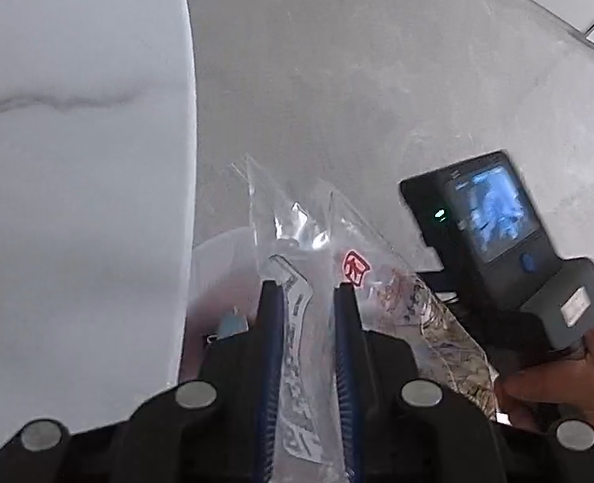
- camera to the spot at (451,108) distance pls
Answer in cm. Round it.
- 138cm
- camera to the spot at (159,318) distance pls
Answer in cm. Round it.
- 23cm
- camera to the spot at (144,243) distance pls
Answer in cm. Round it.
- 24cm
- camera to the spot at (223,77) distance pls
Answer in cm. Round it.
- 118cm
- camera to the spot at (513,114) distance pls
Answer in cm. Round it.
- 147cm
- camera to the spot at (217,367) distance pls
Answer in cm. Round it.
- 9cm
